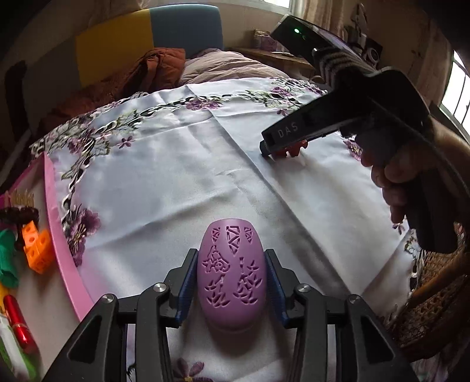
**Does the purple case at (232, 273) fit in 9 cm of space side to side? Write 1 for yes and 0 for no.**
1

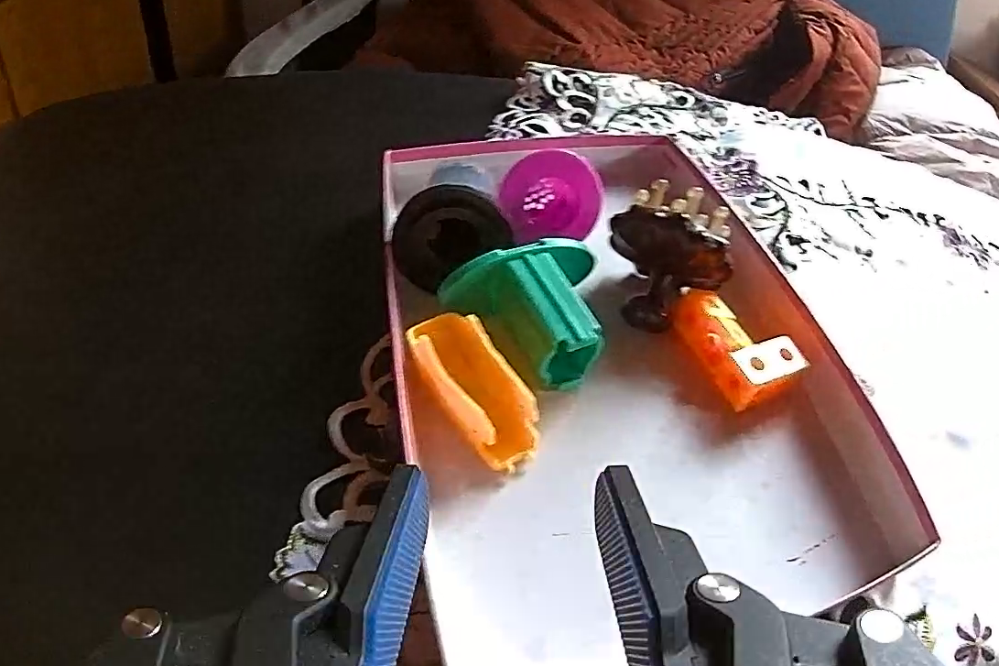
**Does the orange clip at (473, 392) fit in 6 cm of space side to side? Write 1 for yes and 0 for no.**
1

